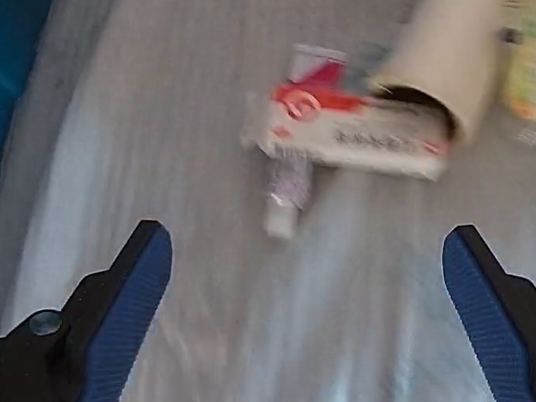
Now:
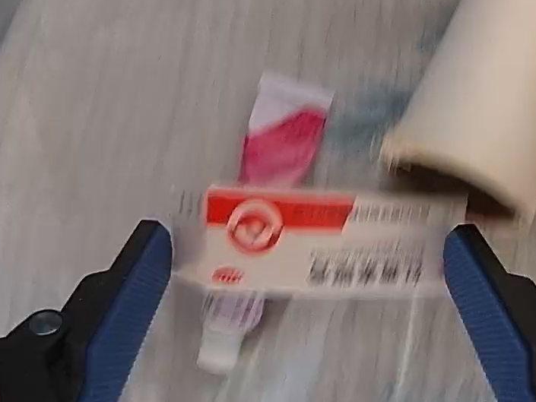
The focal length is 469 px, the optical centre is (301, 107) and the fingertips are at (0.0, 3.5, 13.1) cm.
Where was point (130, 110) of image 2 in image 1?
[205, 74]
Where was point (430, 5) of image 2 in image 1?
out of view
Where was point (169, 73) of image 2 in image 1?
[231, 48]
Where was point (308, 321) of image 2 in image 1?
[342, 197]
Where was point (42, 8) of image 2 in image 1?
[129, 15]
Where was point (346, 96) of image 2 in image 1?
[353, 55]
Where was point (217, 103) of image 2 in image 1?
[267, 64]
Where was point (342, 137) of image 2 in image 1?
[353, 79]
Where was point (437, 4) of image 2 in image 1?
out of view
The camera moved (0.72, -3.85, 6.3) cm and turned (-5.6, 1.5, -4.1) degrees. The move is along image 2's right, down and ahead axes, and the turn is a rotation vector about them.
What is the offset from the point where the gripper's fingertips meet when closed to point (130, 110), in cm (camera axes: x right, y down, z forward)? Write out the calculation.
In image 1: (205, 74)
Lens distortion: small
Corrected for the turn = (205, 74) rotated by (5.6, -1.5, 4.1) degrees = (195, 20)
Shift in y = 20 − 110 = -90 px
Pixels from centre = 20 − 107 = -87 px
Depth = (focal length × move down − pixels from centre × move ahead) / shift = (469 × (-3.85) − (-87) × 6.3) / (-90) = (-1805.65 − (-548.1)) / (-90) = -1257.55 / (-90) = 14.0 cm
Right of the camera ≈ -5.4 cm
Down from the camera ≈ 0.1 cm
From the fingertips = (right, down, depth) − fingertips = (-5.4, 0.1, 14.0) − (0.0, 3.5, 13.1) = (-5.4, -3.4, 0.9) cm
If I closed now, would that point be between the fingertips? no
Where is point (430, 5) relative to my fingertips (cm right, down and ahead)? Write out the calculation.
In image 1: out of view, so can't triangulate
Depth by eye ≈ 15.2 cm
Right of the camera ≈ 4.4 cm
Down from the camera ≈ -3.4 cm
From the fingertips = (right, down, depth) − fingertips = (4.4, -3.4, 15.2) − (0.0, 3.5, 13.1) = (4.4, -6.9, 2.1) cm
If I closed now, would that point be between the fingertips? no
